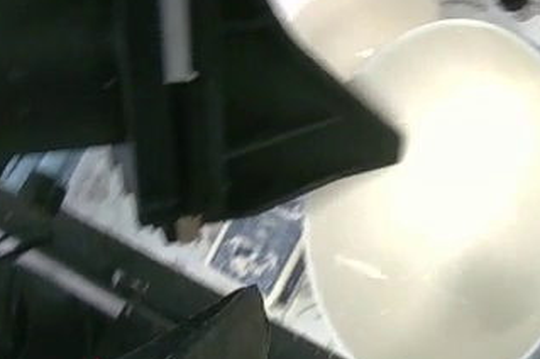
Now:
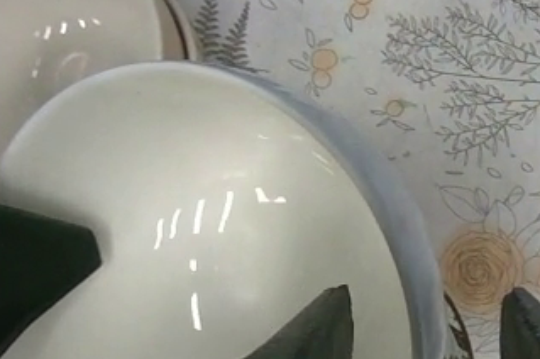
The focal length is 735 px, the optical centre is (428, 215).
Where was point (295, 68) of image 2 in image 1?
hidden
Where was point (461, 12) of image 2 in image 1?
out of view
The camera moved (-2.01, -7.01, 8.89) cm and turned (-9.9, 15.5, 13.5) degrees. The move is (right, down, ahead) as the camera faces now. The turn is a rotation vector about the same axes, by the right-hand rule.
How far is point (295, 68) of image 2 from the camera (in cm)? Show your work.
Match in image 1: hidden, so can't triangulate
Depth by eye ≈ 36.0 cm
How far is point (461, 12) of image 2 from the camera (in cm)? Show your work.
Match in image 1: out of view, so can't triangulate
Depth by eye ≈ 35.3 cm
